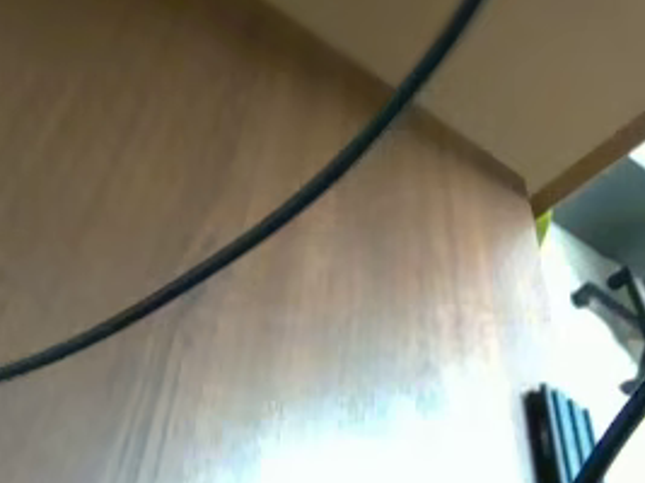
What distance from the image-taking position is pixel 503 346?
0.721 m

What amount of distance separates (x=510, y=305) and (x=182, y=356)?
0.389 m

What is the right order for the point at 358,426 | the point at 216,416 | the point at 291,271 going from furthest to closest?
the point at 291,271, the point at 358,426, the point at 216,416

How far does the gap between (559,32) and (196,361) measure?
1.832ft

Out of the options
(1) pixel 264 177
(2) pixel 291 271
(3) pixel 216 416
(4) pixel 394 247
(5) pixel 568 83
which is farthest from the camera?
(5) pixel 568 83

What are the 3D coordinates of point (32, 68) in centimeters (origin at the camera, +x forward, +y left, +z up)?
(56.1, 20.8, 12.4)

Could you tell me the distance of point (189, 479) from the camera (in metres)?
0.445

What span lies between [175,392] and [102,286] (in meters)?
0.080

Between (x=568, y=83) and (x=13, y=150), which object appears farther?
(x=568, y=83)

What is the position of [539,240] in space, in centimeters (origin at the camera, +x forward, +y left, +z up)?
(93.4, -26.0, 0.2)

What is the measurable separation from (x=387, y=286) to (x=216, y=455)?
249mm

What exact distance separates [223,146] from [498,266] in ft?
1.063

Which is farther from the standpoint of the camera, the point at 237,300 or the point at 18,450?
the point at 237,300

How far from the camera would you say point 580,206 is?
9.962 feet

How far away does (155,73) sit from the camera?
649 millimetres

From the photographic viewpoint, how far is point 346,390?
56.4 centimetres

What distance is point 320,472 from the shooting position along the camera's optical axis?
1.654 ft

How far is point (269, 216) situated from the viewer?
62.7 centimetres

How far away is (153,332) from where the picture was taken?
0.490 m

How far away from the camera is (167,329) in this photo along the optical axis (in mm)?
498

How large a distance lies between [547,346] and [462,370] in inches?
5.76

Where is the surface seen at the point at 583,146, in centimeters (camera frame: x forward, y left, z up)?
(92.2, -31.1, 11.4)

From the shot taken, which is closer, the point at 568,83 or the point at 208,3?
the point at 208,3
